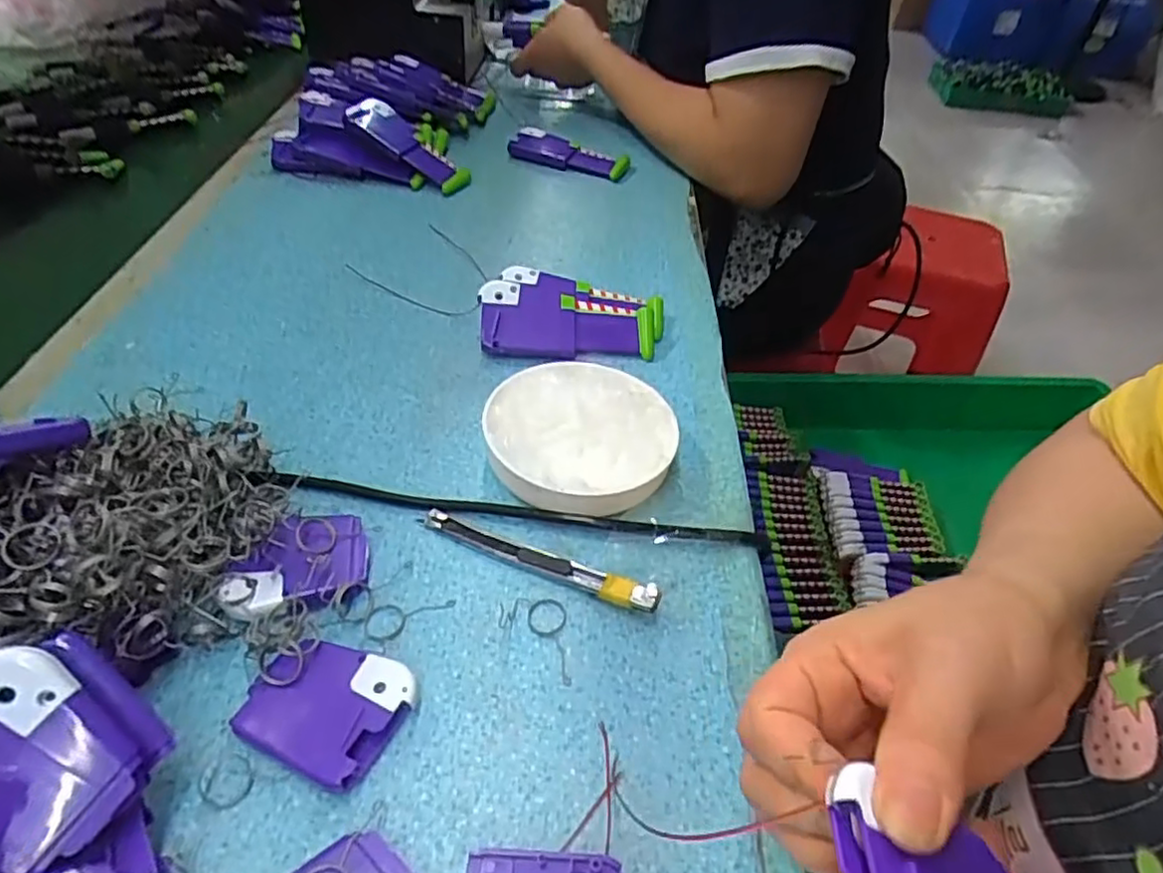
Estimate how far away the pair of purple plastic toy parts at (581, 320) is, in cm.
47.3
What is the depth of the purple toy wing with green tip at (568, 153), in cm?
68.9
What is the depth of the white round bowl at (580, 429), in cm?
38.3
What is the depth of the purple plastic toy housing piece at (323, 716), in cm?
27.7
